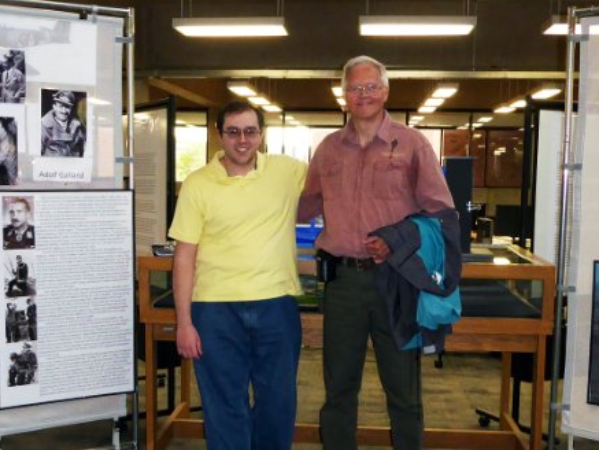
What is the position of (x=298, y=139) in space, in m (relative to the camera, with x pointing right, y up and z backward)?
(-0.02, 1.54, -13.02)

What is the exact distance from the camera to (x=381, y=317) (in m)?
2.67

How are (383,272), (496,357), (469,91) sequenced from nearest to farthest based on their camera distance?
(383,272)
(496,357)
(469,91)

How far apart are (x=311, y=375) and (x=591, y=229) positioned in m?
2.73

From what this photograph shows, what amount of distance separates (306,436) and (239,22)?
15.2 ft

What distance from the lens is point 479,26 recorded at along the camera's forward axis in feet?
29.7

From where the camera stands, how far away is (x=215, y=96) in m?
13.1

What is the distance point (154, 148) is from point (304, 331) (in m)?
1.74

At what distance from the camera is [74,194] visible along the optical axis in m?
2.95

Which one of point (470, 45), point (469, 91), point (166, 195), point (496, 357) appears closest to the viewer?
point (166, 195)

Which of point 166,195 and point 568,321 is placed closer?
point 568,321

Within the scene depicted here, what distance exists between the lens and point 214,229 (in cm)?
270

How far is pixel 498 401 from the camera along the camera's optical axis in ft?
14.9

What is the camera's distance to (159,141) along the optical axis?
4.27 meters

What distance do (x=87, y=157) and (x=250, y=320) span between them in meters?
1.00

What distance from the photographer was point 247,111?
267cm

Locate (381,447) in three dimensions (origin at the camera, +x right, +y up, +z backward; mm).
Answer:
(424, -1148, -3620)

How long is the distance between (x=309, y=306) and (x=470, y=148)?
388 inches

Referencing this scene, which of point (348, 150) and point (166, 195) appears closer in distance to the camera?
point (348, 150)

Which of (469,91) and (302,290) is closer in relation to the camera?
(302,290)

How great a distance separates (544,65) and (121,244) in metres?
7.36

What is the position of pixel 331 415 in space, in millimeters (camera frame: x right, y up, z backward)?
(126, -758, -2814)

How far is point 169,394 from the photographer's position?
4.13m
